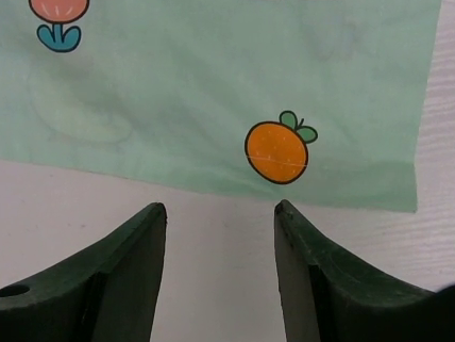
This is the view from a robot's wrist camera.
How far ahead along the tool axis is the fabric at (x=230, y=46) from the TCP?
10.9 centimeters

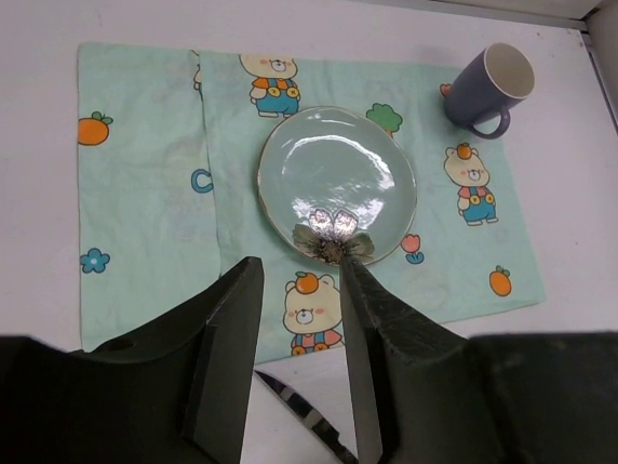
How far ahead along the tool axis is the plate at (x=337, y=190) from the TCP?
26.3 centimeters

